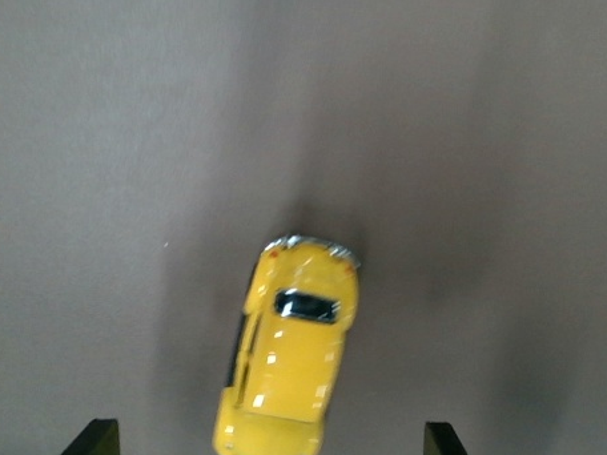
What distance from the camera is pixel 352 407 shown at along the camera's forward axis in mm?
243

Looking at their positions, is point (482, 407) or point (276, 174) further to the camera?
point (482, 407)

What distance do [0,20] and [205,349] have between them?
0.509 ft

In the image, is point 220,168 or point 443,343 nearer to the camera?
point 220,168

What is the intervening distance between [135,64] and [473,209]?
0.507 feet

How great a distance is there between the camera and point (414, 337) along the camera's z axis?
239mm

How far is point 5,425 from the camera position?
9.03 inches

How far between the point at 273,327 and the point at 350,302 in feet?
0.101

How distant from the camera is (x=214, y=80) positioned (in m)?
0.208

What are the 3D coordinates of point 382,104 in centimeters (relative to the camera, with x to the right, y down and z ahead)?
(3.3, -5.1, 21.6)

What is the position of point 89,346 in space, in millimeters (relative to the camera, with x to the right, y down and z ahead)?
(-94, 52, 225)

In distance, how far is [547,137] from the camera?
225 millimetres

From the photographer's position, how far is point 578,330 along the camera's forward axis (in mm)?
246

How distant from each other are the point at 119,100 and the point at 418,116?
0.123 m

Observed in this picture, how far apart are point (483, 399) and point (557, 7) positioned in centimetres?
18.0

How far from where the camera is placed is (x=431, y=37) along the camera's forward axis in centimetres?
21.2

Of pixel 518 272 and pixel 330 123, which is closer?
pixel 330 123

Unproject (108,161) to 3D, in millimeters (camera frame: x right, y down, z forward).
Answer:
(-79, -27, 211)

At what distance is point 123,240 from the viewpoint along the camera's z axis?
0.714 ft

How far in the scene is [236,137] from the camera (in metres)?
0.213

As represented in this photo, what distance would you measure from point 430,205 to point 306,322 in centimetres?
7.9
